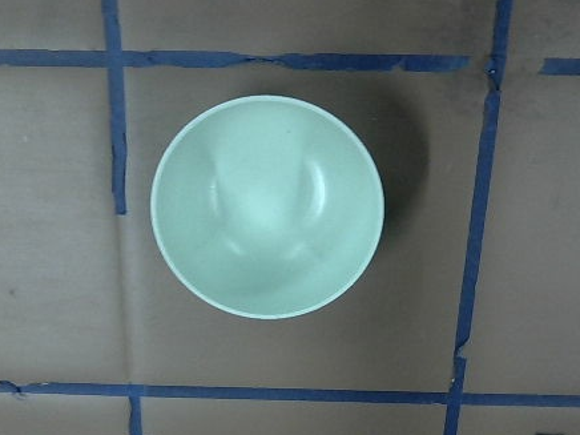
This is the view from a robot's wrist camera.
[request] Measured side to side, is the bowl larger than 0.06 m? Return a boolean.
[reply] true
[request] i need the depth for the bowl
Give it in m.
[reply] 0.378
